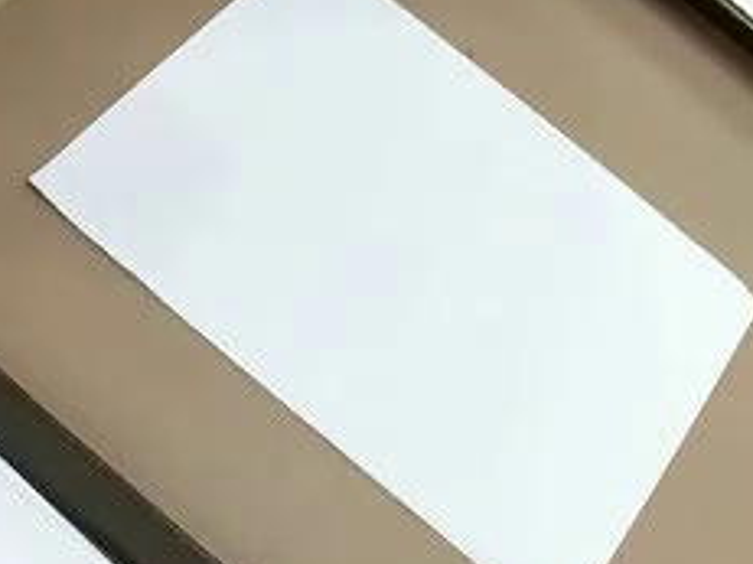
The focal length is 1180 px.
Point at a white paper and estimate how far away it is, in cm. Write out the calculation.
Position in the image: (340, 200)
Endpoints: (169, 58), (664, 468)
Apparent span = sqrt((664 - 169)^2 + (468 - 58)^2) = 643 px
Physical span ≈ 29.5 cm
Distance from the camera = focal length * physical span / apparent span = 1180 * 29.5 / 643 = 54.1 cm
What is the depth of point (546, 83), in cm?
58.2
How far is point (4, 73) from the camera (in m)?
0.518
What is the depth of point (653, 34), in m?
0.615
